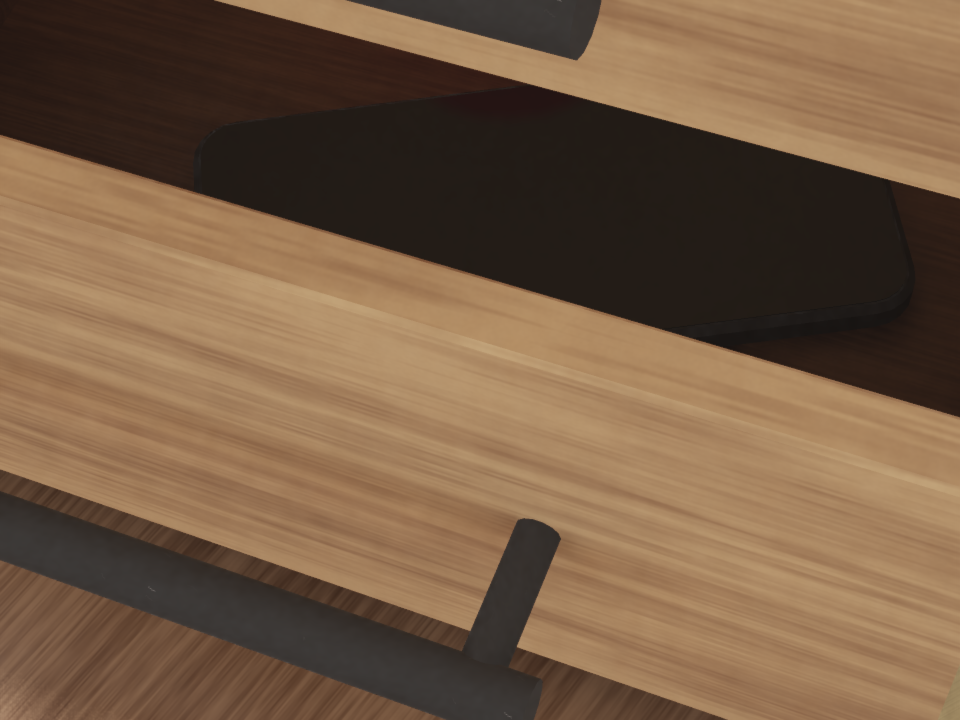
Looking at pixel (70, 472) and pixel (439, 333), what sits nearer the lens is pixel (439, 333).
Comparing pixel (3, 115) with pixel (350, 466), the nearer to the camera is pixel (350, 466).
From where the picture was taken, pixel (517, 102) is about 41.8 cm away.
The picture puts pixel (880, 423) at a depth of 25.8 cm.
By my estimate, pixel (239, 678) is 38.1 cm from the camera.
